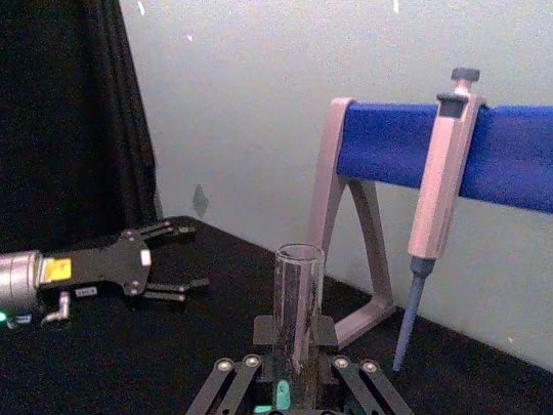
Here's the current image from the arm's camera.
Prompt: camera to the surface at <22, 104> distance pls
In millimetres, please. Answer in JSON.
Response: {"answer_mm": 854}

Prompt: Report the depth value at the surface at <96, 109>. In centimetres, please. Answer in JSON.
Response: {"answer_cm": 96.1}

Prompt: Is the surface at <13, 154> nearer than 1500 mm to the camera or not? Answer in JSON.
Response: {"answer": true}

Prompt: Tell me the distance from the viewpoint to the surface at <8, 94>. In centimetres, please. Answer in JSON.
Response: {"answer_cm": 83.5}

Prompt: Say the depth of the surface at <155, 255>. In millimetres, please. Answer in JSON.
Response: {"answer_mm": 743}

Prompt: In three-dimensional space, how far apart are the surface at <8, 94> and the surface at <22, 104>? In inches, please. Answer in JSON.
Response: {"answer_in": 1.1}

